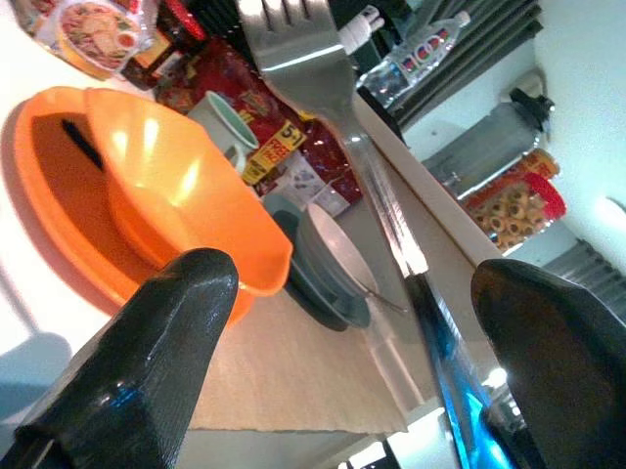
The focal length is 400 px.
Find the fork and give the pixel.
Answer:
(322, 106)

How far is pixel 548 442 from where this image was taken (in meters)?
0.07

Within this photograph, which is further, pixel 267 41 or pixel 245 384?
pixel 245 384

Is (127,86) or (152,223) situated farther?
(127,86)

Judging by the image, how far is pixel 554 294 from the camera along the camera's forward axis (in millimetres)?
74

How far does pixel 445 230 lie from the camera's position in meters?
0.60

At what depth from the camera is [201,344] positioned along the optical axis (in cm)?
8.2

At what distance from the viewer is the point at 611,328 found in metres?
0.07

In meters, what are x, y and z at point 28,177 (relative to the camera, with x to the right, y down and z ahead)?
(-0.161, -0.033, 0.223)

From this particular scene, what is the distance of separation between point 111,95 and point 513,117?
0.76 meters

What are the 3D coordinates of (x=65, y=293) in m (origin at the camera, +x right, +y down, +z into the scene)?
(-0.131, 0.030, 0.207)

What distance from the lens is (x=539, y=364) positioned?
0.248ft

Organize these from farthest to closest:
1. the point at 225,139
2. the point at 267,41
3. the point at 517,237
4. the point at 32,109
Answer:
the point at 517,237 > the point at 225,139 > the point at 32,109 > the point at 267,41

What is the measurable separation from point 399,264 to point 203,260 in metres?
0.05

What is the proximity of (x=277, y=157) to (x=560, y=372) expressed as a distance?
1.774ft

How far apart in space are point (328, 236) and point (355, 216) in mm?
129

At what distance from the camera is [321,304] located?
484 millimetres

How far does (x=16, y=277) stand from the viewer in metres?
0.19
